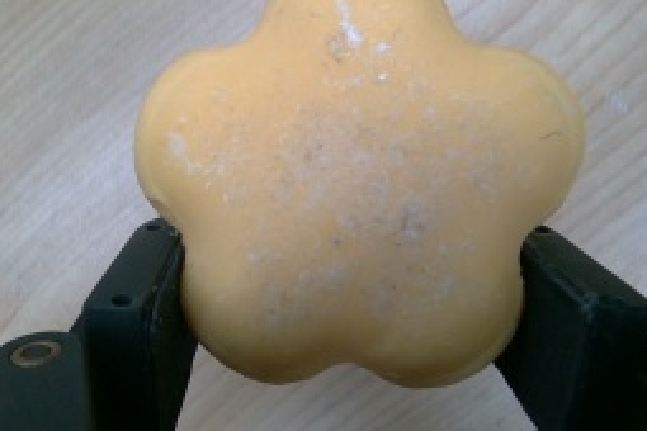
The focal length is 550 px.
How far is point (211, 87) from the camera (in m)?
0.080
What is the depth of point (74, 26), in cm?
14.2
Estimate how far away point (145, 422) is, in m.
0.075
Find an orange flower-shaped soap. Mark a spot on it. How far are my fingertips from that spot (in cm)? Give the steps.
Where the fingertips would meet: at (333, 256), depth ~ 11.2 cm
Orange flower-shaped soap: at (361, 143), depth ~ 7.5 cm
Forward = object depth - fingertip depth = 7.5 - 11.2 = -3.7 cm
Right of the fingertips ~ 0.1 cm
Down from the fingertips ~ -1.6 cm
Straight-line distance = sqrt(forward**2 + right**2 + down**2) = sqrt((-3.7)**2 + 0.1**2 + (-1.6)**2) = 4.0 cm
